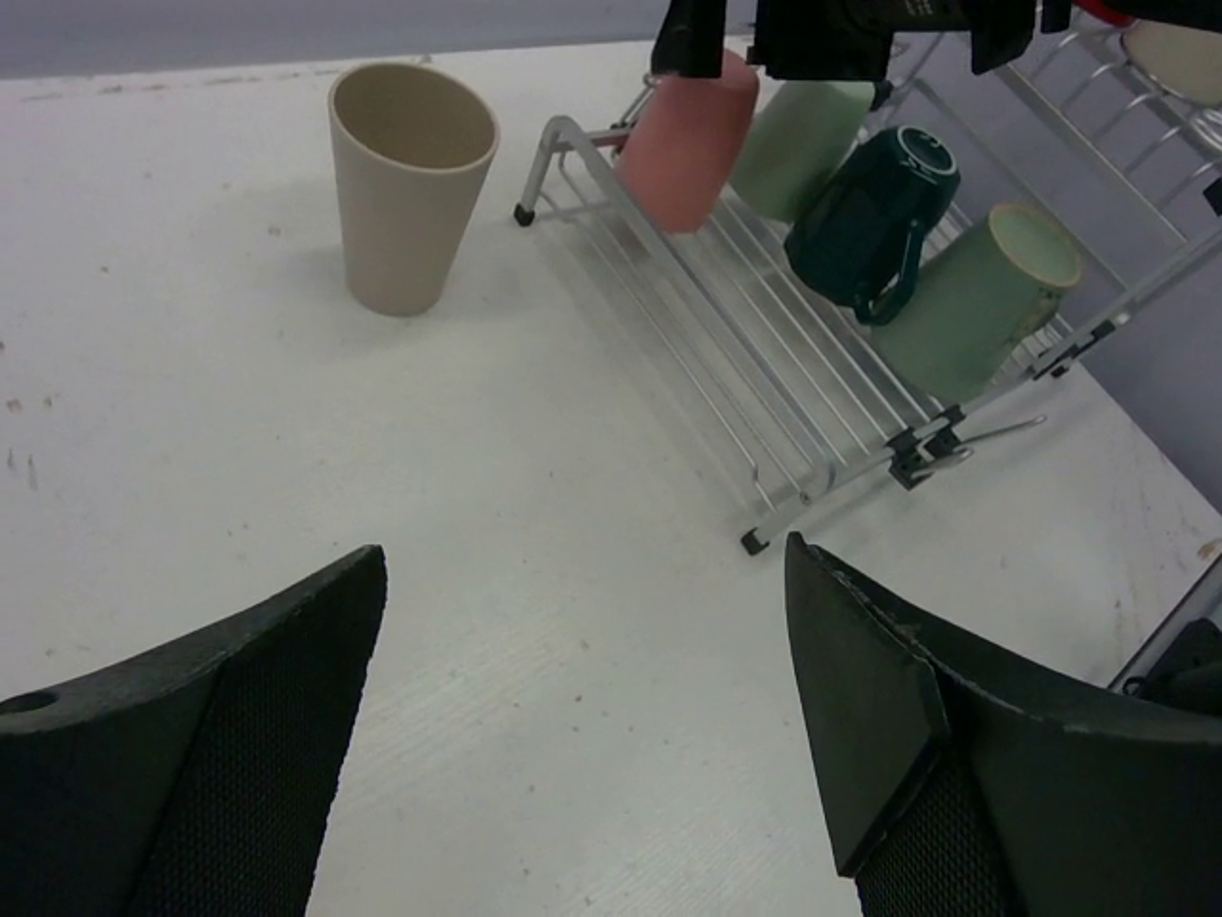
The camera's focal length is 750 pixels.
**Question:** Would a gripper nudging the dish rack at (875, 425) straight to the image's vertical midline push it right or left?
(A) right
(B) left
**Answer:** (B)

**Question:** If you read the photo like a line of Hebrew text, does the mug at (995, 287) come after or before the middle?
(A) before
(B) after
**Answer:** (A)

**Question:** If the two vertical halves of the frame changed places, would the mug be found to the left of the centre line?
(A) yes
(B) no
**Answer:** (A)

